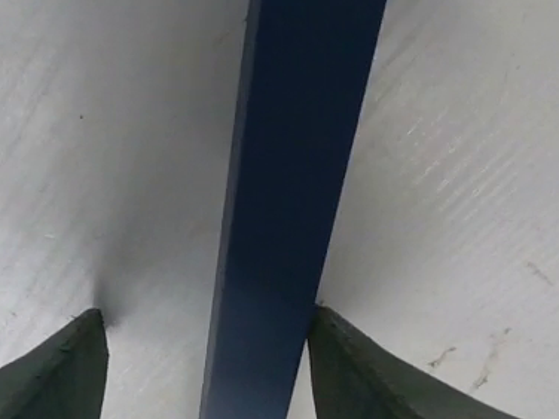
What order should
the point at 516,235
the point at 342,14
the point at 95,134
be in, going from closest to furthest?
the point at 342,14, the point at 95,134, the point at 516,235

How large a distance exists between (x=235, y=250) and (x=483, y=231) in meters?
0.06

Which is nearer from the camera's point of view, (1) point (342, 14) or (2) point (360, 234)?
(1) point (342, 14)

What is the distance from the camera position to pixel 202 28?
114 mm

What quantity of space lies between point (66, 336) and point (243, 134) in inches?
2.13

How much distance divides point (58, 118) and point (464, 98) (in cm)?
8.5

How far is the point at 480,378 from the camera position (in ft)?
0.56

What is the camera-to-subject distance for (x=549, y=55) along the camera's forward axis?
12.6cm

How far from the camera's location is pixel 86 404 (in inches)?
4.25

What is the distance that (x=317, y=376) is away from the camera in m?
0.12

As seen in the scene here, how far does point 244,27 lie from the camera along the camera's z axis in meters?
0.12

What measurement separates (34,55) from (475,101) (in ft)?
0.30

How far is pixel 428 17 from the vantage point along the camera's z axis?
11.9cm

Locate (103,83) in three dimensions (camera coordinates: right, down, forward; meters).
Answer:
(-0.036, -0.026, 0.117)

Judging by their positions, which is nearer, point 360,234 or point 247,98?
point 247,98

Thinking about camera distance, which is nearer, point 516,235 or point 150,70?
point 150,70

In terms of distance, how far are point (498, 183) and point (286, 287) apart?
0.06 m

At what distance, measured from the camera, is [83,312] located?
131 mm

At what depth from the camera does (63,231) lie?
0.13 meters

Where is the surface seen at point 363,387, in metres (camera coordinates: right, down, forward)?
(0.014, 0.029, 0.096)

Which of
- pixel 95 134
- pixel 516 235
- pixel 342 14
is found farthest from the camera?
pixel 516 235

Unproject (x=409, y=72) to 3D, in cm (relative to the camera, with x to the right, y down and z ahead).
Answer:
(2.6, -2.8, 12.4)

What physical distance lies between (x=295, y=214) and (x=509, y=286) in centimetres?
6.9
